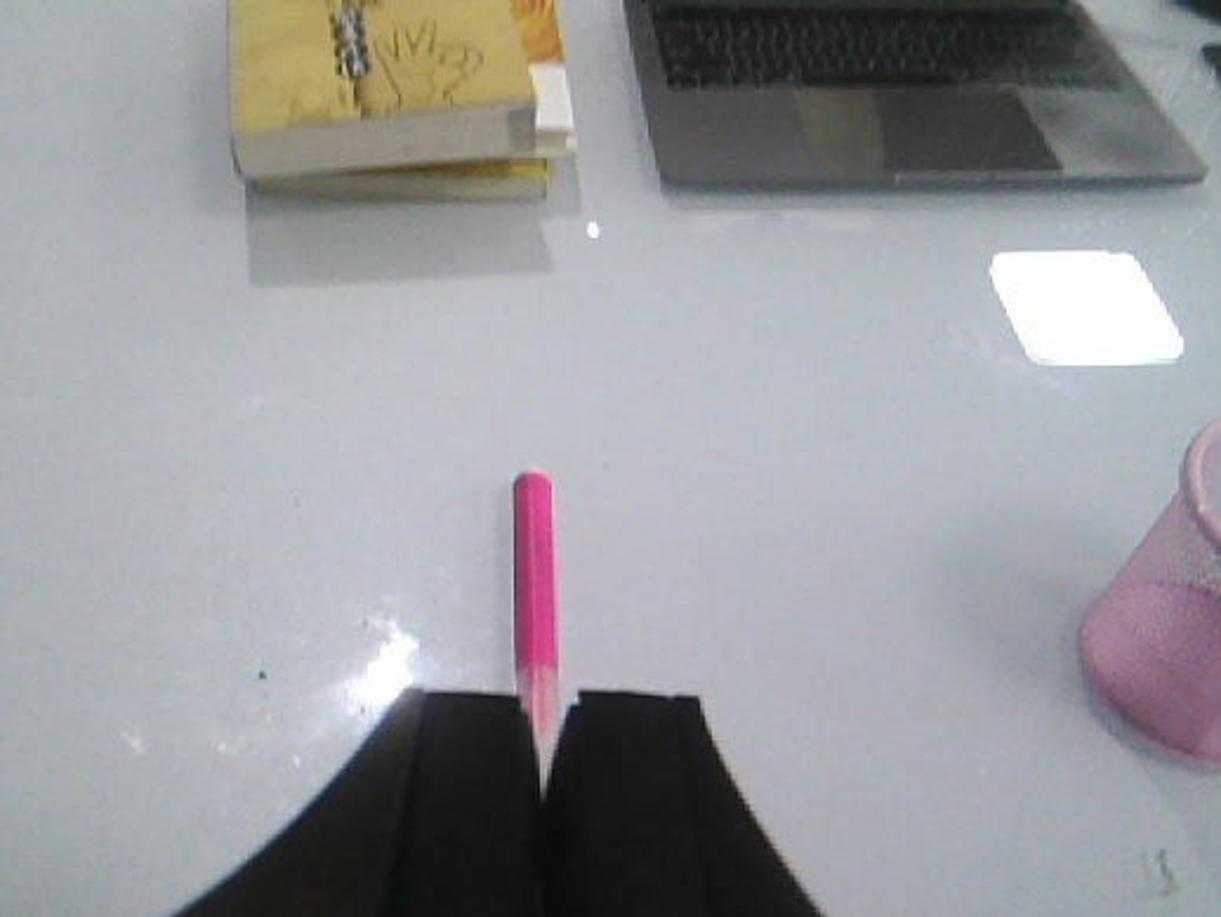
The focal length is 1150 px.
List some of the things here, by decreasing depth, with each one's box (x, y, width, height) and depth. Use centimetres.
1. laptop: [625, 0, 582, 189]; 68.0 cm
2. yellow book: [255, 0, 320, 200]; 61.2 cm
3. yellow book: [229, 0, 306, 182]; 57.0 cm

